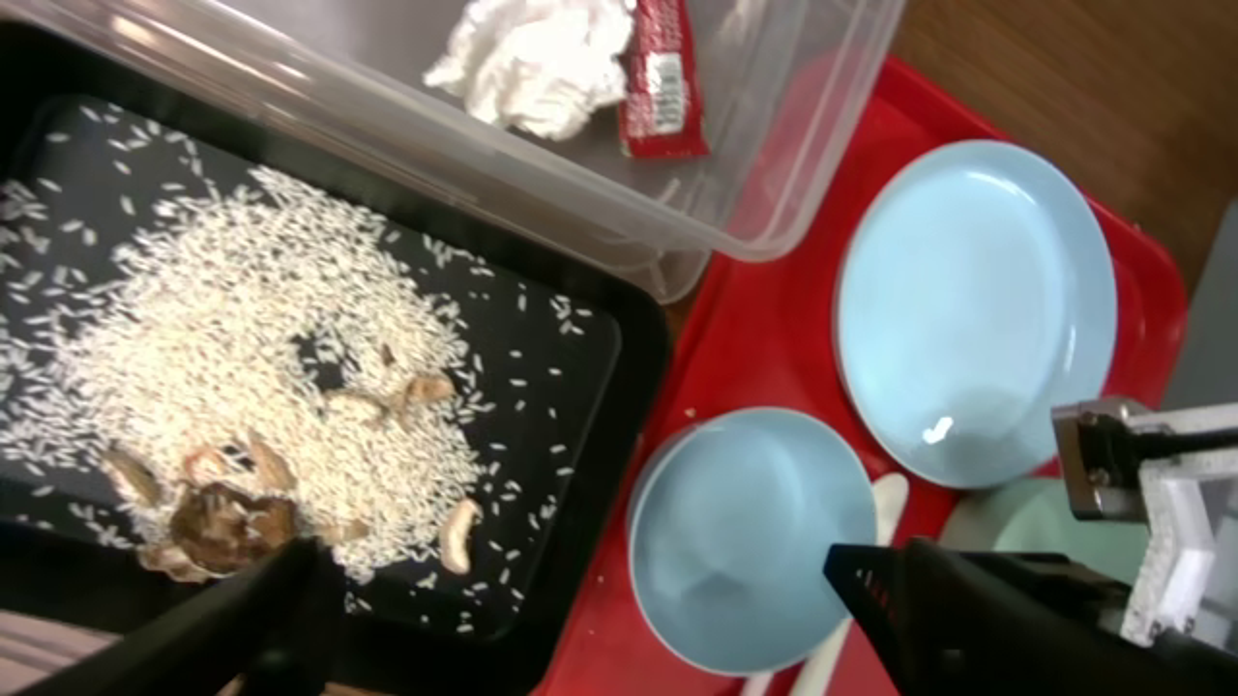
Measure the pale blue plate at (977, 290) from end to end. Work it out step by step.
Physical size ≈ 18.8 cm
Edges: (975, 142), (975, 486)
Size in pixels = 486 − 142 = 344 px
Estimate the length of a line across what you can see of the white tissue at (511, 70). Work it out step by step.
Physical size ≈ 7.6 cm
Edges: (430, 70), (621, 70)
Size in pixels = 621 − 430 = 191 px
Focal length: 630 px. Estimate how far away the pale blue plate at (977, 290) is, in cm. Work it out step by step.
Depth = focal length × physical size / size in pixels = 630 × 18.8 / 344 = 34.4 cm
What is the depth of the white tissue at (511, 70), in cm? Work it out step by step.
Depth = focal length × physical size / size in pixels = 630 × 7.6 / 191 = 25.1 cm
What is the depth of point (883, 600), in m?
0.244
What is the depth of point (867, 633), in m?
0.242
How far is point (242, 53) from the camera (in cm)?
24.5
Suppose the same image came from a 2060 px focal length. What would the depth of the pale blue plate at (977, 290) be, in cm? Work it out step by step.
Depth = focal length × physical size / size in pixels = 2060 × 18.8 / 344 = 112.6 cm
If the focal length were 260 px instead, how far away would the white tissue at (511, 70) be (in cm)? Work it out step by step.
Depth = focal length × physical size / size in pixels = 260 × 7.6 / 191 = 10.3 cm
